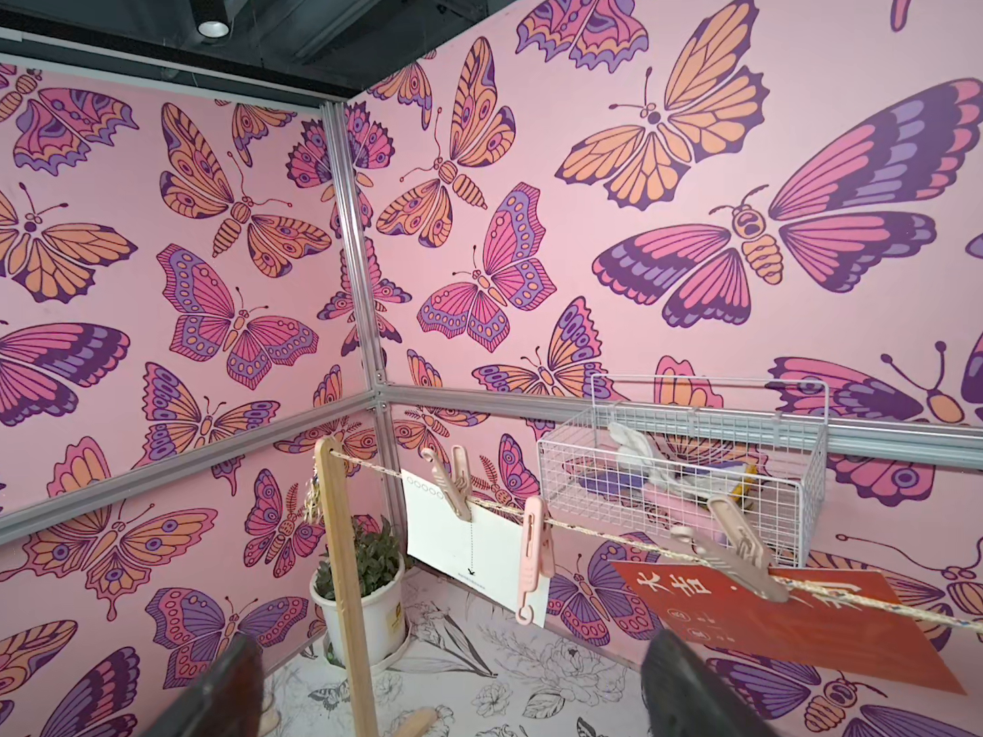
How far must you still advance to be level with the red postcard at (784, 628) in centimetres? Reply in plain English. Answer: Roughly 10.6 cm ahead of the tips.
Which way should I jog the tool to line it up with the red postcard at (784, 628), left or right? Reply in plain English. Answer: Easy: right.
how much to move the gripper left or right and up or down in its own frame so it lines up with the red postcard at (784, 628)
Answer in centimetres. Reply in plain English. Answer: It's 17.6 cm right and 12.3 cm down.
